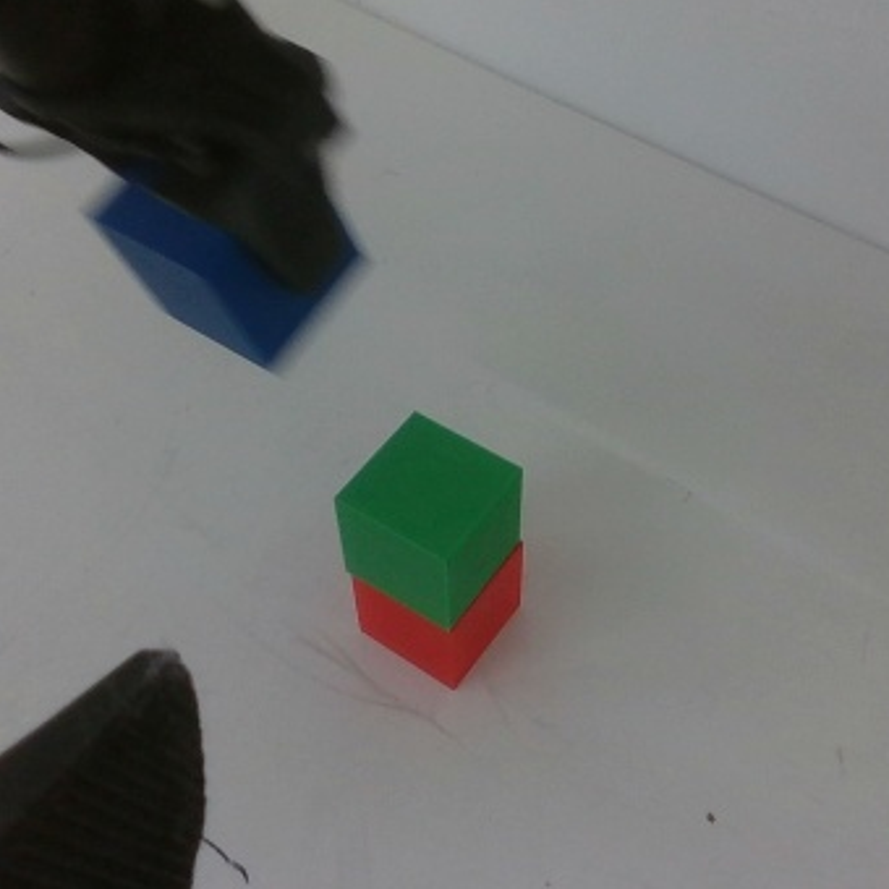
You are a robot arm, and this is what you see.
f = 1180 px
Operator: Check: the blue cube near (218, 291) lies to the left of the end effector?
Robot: yes
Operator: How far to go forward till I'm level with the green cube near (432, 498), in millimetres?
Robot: approx. 290 millimetres
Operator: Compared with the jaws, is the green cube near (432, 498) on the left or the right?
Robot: left
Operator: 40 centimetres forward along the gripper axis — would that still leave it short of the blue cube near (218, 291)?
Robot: no
